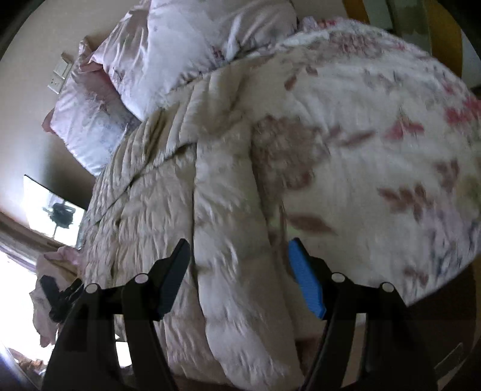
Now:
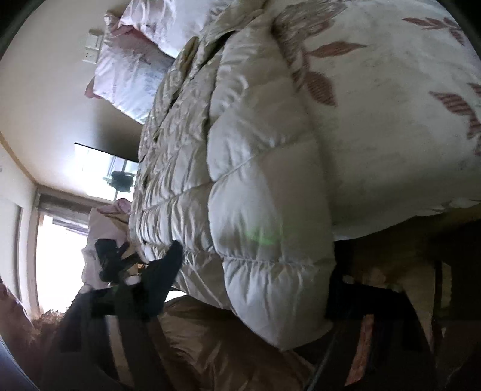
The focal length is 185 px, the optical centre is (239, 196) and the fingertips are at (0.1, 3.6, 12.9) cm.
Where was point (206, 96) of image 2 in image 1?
[185, 229]
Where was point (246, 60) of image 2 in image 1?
[230, 215]
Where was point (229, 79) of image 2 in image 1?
[215, 235]
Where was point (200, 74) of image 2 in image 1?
[170, 178]
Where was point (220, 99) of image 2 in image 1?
[208, 252]
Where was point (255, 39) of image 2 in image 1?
[238, 180]
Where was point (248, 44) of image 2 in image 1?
[231, 186]
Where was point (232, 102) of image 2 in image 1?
[222, 267]
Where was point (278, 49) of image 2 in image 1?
[259, 202]
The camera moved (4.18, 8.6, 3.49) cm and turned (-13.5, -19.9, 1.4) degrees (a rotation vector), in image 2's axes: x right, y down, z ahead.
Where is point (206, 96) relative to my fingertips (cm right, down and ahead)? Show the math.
Match in image 1: (185, 229)
Lens distortion: too large to triangulate
Depth ≈ 16.5 cm
Right of the camera ≈ -3.4 cm
Down from the camera ≈ -10.0 cm
Offset = (right, down, depth) − fingertips = (-3.4, -10.0, 16.5) − (0.1, 3.6, 12.9) = (-3.5, -13.6, 3.6) cm
Between the fingers? no
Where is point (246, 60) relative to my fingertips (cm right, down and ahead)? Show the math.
Match in image 1: (230, 215)
Lens distortion: too large to triangulate
Depth ≈ 12.0 cm
Right of the camera ≈ 0.5 cm
Down from the camera ≈ -11.0 cm
Offset = (right, down, depth) − fingertips = (0.5, -11.0, 12.0) − (0.1, 3.6, 12.9) = (0.4, -14.6, -0.9) cm
Between the fingers? no
